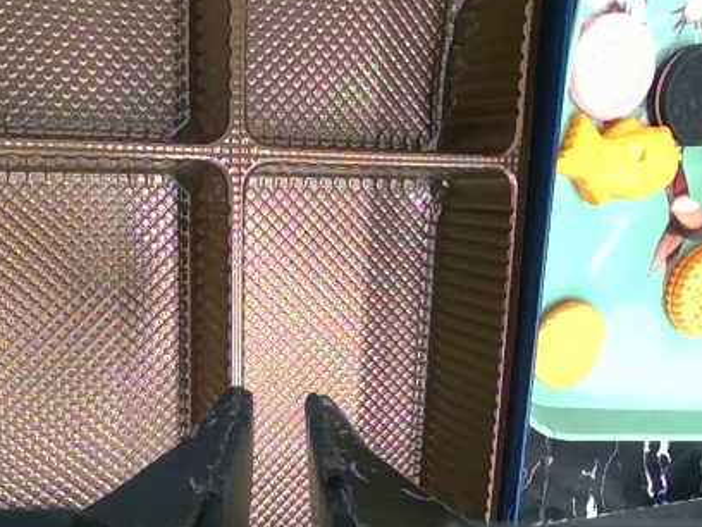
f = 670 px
Prompt: which is nearer, point 589,23 or point 59,229
Format: JSON
Response: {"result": "point 59,229"}

Prompt: What's the depth to point 417,136? Report lengths in mm. Format: JSON
Response: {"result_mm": 273}

Prompt: For this photo, is point 422,526 or point 265,486 closer to the camera? Format: JSON
Response: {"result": "point 422,526"}

